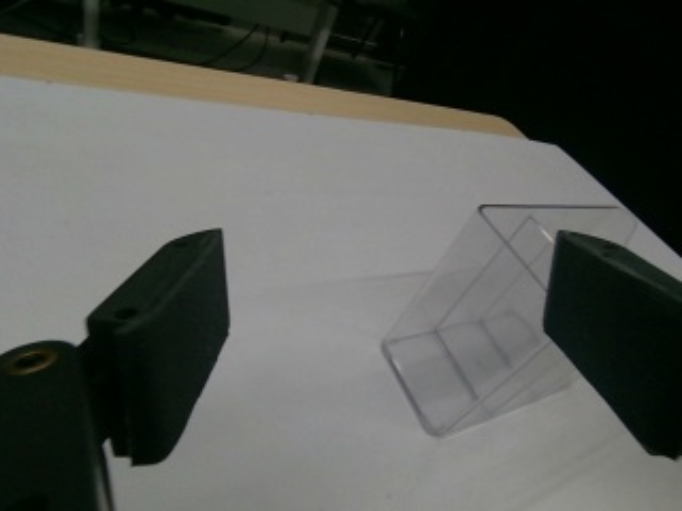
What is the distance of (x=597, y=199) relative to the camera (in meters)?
0.554

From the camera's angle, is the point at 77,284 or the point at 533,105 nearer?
the point at 77,284

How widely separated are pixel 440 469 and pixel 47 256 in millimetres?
213

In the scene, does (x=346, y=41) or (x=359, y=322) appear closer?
(x=359, y=322)

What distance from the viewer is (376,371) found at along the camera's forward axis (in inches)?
9.71

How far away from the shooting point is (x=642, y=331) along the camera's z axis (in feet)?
0.260

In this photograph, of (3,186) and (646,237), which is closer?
(3,186)

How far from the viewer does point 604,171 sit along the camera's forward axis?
1.066 metres

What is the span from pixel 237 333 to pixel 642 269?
18.8cm

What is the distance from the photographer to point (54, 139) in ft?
0.920

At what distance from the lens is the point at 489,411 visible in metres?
0.245

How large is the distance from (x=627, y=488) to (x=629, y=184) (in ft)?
3.128

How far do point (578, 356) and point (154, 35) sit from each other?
2.074 metres

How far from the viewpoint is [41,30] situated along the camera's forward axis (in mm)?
1528

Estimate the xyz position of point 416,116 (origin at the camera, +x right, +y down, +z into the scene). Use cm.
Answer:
(9.4, -17.4, 57.1)

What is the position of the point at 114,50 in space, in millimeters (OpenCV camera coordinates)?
(-788, -716, 1629)

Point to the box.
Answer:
[491,328]

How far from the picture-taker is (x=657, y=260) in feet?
1.609
